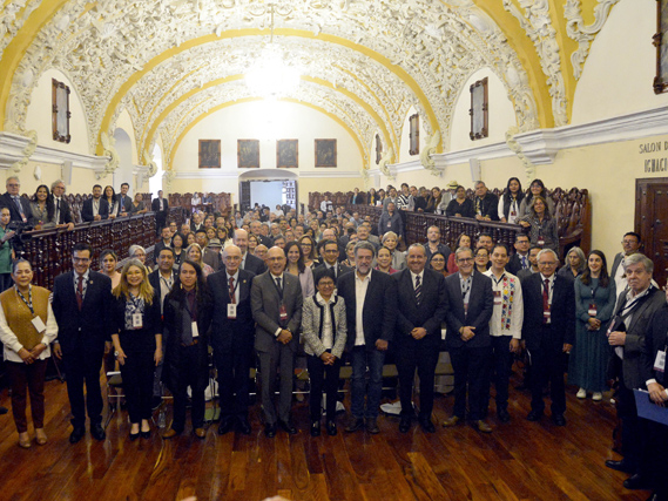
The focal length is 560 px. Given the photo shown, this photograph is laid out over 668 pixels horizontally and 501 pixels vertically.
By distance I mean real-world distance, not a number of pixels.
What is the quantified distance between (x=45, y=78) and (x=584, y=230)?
11.8 metres

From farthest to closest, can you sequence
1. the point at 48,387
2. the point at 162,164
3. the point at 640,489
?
the point at 162,164
the point at 48,387
the point at 640,489

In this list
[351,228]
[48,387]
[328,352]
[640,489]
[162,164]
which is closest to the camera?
[640,489]

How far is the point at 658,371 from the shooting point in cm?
388

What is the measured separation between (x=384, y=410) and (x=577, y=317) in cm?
224

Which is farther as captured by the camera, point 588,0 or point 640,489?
point 588,0

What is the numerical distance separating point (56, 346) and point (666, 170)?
298 inches

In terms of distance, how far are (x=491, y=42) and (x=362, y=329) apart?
829cm

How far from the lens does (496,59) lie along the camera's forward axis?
11710mm

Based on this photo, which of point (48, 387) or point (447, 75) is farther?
point (447, 75)

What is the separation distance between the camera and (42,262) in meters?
7.26

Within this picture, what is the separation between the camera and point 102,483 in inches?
166

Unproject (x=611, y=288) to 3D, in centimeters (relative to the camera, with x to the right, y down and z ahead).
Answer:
(287, 39, 589)

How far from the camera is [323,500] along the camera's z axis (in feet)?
13.3

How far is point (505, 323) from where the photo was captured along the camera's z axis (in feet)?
17.6

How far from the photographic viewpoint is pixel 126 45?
1423 centimetres

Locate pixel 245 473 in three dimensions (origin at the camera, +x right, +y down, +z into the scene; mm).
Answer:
(-697, 1764, 4417)

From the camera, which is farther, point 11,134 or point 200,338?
point 11,134

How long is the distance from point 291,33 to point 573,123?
920 cm

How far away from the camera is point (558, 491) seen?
13.7 feet

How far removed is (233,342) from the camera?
5219mm

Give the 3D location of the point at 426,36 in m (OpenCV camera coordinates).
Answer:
(2.28, -5.26, 13.86)

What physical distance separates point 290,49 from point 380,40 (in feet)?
13.5
